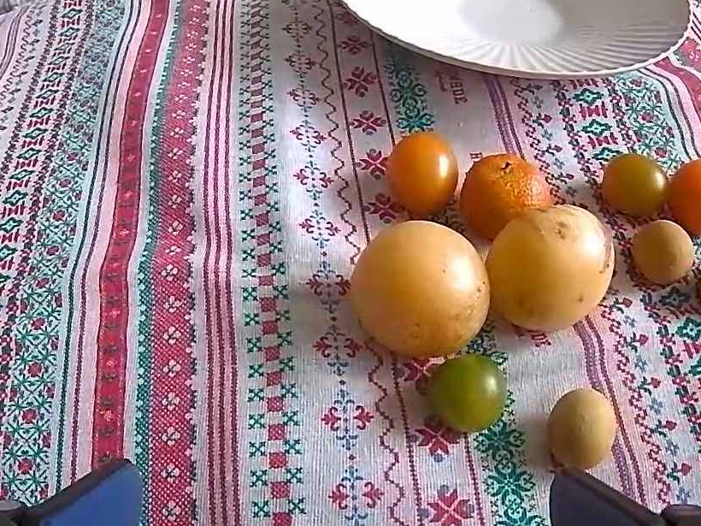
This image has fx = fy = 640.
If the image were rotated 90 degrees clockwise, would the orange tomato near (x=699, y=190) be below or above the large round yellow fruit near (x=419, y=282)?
Below.
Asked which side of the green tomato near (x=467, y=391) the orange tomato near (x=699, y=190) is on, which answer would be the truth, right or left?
Right.
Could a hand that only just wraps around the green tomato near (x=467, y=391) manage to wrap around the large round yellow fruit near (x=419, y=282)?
No.
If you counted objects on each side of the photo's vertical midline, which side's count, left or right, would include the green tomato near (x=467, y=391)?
Right.
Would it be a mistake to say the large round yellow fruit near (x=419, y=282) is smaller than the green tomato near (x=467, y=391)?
Yes.
